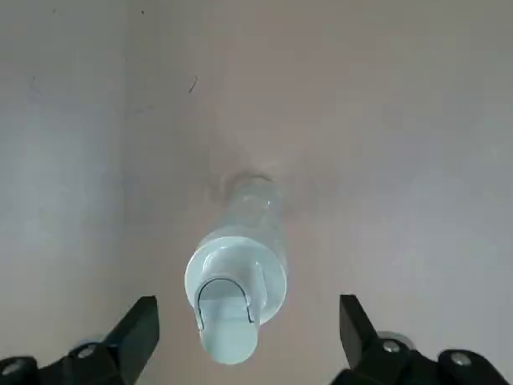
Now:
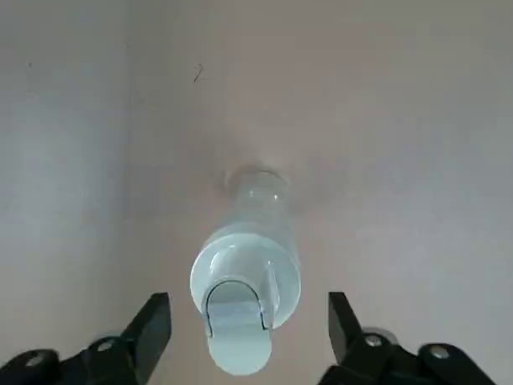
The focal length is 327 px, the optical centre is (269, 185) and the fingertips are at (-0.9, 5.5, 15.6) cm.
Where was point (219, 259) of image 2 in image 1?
[210, 259]
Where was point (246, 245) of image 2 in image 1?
[236, 246]
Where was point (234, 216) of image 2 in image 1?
[226, 220]
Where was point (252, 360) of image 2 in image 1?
[239, 350]
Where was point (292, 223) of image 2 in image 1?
[285, 226]
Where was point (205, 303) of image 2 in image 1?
[197, 298]
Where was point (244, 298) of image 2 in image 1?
[232, 294]
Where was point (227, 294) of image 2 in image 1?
[217, 291]
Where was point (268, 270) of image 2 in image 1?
[256, 269]
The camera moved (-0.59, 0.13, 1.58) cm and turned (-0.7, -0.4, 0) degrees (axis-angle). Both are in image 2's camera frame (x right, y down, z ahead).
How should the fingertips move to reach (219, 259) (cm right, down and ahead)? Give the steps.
Match in image 1: (210, 259)
Lens distortion: small
Without the rotation = (210, 259) rotated by (0.7, 0.4, 0) degrees = (213, 255)
Shift in x = 213 − 219 = -6 px, too small to triangulate
Estimated depth ≈ 17.0 cm
Right of the camera = (x − centre x) × depth ÷ focal length = (219 − 269) × 17.0 ÷ 327 = -2.6 cm
Down from the camera = (y − centre y) × depth ÷ focal length = (259 − 185) × 17.0 ÷ 327 = 3.8 cm
From the fingertips = (right, down, depth) − fingertips = (-2.6, 3.8, 17.0) − (-0.9, 5.5, 15.6) = (-1.7, -1.7, 1.4) cm
Would the fingertips close on that exact spot? no
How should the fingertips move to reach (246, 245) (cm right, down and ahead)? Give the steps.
Match in image 1: (236, 246)
Lens distortion: small
Without the rotation = (236, 246) rotated by (0.7, 0.4, 0) degrees = (238, 242)
Shift in x = 238 − 246 = -8 px, too small to triangulate
Estimated depth ≈ 17.5 cm
Right of the camera = (x − centre x) × depth ÷ focal length = (246 − 269) × 17.5 ÷ 327 = -1.2 cm
Down from the camera = (y − centre y) × depth ÷ focal length = (245 − 185) × 17.5 ÷ 327 = 3.2 cm
From the fingertips = (right, down, depth) − fingertips = (-1.2, 3.2, 17.5) − (-0.9, 5.5, 15.6) = (-0.3, -2.3, 1.9) cm
Would the fingertips close on that exact spot? no
